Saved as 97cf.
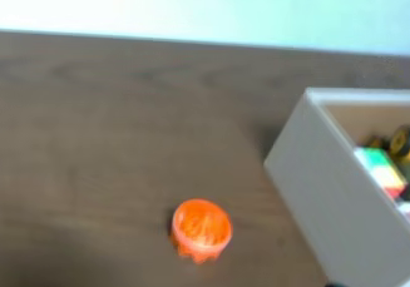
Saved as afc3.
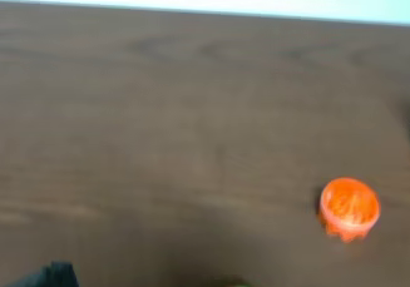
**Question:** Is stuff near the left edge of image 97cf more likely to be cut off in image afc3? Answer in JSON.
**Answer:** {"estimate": "no"}

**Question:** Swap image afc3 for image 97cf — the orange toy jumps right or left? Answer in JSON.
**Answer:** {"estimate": "left"}

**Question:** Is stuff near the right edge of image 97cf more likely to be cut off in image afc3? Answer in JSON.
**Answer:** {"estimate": "yes"}

